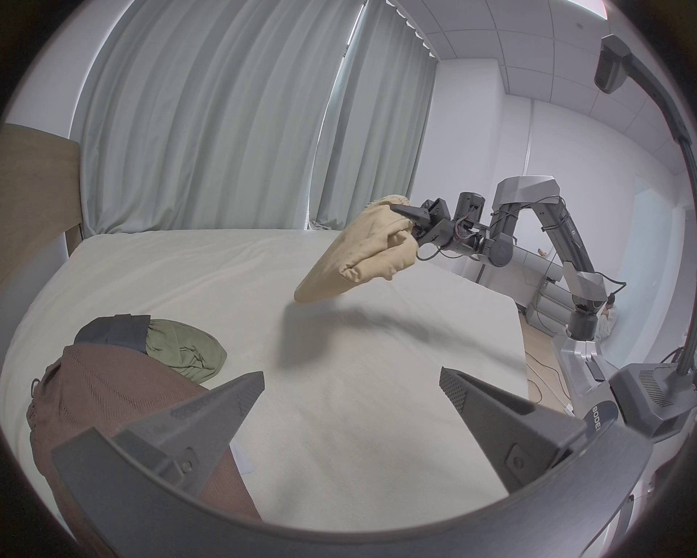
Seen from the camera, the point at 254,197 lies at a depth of 105.5 cm.
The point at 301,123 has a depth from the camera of 100.2 cm.
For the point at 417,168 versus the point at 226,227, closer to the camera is the point at 226,227.
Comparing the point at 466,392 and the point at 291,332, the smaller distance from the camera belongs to the point at 466,392.
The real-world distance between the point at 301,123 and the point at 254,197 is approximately 59.2 cm.
